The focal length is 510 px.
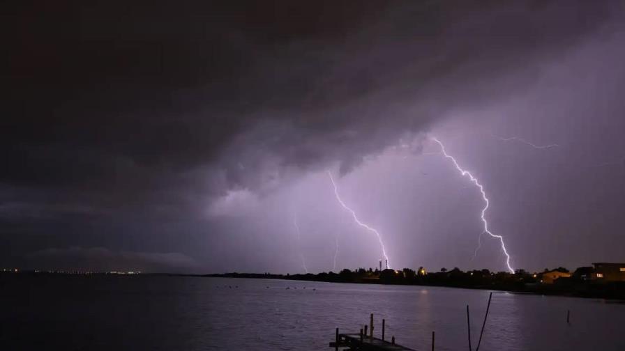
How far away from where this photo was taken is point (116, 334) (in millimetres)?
52125

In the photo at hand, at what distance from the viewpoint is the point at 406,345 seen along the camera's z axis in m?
46.8

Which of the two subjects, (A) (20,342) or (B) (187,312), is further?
(B) (187,312)

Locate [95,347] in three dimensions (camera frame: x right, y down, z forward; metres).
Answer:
(-18.59, 14.82, 43.81)

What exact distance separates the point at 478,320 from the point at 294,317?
1051 inches

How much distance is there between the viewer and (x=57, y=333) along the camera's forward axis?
5250cm

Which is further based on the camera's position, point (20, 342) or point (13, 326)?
point (13, 326)

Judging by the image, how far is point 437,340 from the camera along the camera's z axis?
50906 millimetres

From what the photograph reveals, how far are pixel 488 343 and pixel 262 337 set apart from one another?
22268 mm

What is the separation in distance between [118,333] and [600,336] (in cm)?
5114

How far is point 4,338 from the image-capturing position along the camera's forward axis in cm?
4816

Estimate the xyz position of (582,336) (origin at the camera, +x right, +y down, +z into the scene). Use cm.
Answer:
(2926, 1753, 5541)

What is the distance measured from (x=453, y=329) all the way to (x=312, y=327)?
1676cm

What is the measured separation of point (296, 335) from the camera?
5266cm

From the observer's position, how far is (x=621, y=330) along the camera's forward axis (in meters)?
58.7

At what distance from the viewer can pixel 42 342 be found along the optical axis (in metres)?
46.3

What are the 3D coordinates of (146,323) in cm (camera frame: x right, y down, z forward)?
(-2043, 1820, 6269)

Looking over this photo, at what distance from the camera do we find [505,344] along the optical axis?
50062mm

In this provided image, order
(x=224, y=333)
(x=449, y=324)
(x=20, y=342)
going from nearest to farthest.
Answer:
(x=20, y=342) < (x=224, y=333) < (x=449, y=324)

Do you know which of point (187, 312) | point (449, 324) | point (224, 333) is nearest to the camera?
point (224, 333)

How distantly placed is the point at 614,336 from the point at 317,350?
33796 millimetres

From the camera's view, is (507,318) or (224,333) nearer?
(224,333)

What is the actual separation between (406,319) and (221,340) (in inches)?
1306
